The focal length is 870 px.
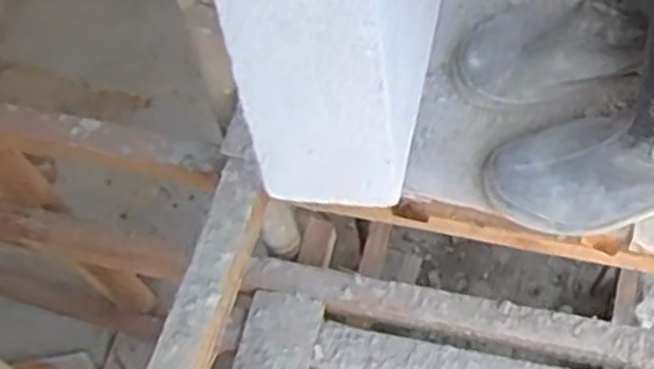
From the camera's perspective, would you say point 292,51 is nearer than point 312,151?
Yes

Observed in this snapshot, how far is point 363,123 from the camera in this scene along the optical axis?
570mm

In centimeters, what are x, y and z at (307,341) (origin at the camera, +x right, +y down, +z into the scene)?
(-2.7, 21.9, 122.2)

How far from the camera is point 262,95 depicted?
1.873ft

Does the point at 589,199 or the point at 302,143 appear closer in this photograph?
the point at 302,143

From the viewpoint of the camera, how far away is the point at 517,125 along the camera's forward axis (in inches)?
33.67

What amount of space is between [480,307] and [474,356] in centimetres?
6.9

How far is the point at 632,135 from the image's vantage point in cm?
73.3

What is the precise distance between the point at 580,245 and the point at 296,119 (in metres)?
0.425

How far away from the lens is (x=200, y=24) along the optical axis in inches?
31.49

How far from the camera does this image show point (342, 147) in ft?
1.932

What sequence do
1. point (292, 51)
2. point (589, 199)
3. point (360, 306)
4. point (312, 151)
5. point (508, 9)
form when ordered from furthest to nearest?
point (360, 306)
point (508, 9)
point (589, 199)
point (312, 151)
point (292, 51)

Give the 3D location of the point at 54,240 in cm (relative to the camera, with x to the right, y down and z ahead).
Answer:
(-38.7, 8.1, 130.2)

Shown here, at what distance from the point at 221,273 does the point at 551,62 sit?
37.0 cm

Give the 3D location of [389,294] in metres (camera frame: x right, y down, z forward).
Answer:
(0.090, 0.155, 1.231)

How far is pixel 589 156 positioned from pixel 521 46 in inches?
5.64

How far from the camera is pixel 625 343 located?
1.171m

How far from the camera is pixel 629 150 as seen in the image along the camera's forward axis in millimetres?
747

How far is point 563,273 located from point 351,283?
4.930ft

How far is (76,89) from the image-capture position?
2147mm

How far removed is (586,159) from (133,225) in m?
1.424

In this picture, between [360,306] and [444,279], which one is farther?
[444,279]

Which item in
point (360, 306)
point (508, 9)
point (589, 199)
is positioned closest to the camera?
point (589, 199)
